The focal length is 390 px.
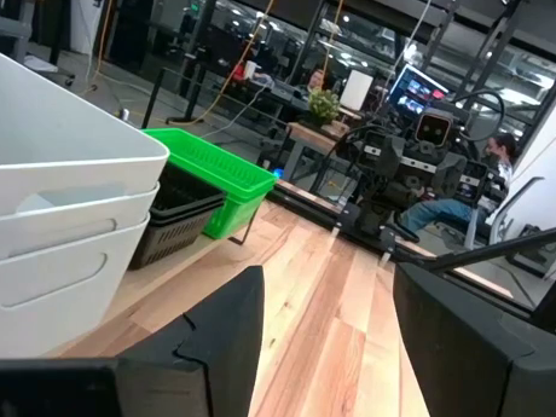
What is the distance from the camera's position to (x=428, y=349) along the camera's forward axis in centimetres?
8.3

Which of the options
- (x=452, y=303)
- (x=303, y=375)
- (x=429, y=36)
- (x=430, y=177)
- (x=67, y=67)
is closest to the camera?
(x=452, y=303)

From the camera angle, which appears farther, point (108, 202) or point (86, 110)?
point (86, 110)

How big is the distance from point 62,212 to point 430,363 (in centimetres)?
17.1

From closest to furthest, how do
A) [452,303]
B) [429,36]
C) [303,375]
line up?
1. [452,303]
2. [303,375]
3. [429,36]

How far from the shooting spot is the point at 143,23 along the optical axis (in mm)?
4457

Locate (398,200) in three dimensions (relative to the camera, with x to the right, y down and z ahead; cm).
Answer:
(21.2, -1.5, 68.1)

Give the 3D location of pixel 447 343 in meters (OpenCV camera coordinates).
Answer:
(0.033, 0.026, 0.075)

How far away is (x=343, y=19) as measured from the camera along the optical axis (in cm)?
376.8

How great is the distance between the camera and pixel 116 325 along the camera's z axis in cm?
33.6

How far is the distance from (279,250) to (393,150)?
0.754 feet

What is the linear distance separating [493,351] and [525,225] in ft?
14.305

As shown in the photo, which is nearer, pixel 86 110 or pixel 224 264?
pixel 86 110

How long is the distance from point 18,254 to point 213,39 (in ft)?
14.125

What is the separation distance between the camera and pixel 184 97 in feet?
14.674

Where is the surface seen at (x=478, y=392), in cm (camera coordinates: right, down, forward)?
(3.4, 3.2, 6.5)

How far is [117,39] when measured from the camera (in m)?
4.556

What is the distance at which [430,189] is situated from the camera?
55.9 centimetres

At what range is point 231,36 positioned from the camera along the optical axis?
13.172 ft

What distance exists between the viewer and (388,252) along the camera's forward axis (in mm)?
739

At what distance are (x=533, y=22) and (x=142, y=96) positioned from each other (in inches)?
161.96

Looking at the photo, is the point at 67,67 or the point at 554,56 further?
the point at 67,67

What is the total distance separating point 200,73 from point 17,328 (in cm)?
437.7
